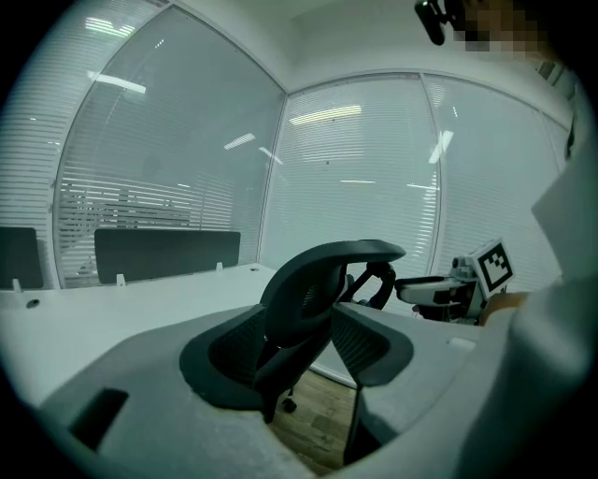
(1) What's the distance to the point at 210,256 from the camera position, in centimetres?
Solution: 75.6
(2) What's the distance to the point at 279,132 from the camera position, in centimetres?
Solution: 106.5
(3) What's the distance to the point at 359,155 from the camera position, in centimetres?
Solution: 76.2
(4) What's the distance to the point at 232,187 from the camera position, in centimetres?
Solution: 84.1
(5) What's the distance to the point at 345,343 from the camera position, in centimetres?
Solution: 8.7
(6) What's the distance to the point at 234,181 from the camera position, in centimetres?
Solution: 85.0
